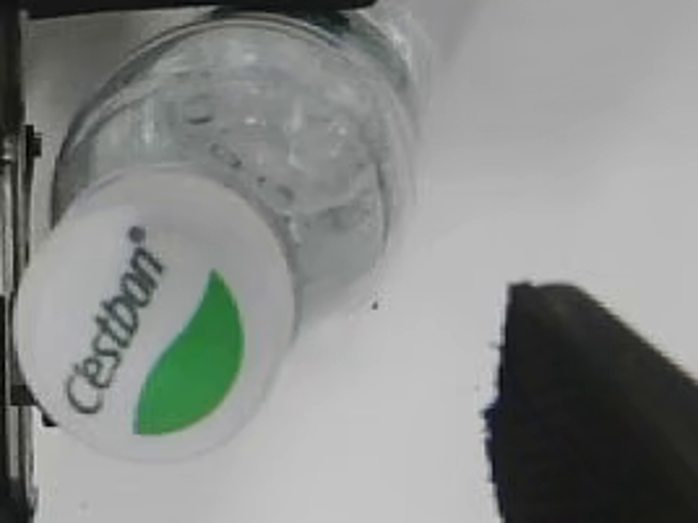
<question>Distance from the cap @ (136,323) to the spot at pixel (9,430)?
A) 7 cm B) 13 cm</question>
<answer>B</answer>
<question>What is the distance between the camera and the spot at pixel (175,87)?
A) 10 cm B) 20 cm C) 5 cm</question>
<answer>B</answer>
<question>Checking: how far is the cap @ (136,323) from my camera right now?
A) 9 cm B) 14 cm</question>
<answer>B</answer>
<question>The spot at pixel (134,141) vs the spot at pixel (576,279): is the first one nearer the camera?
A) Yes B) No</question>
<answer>A</answer>
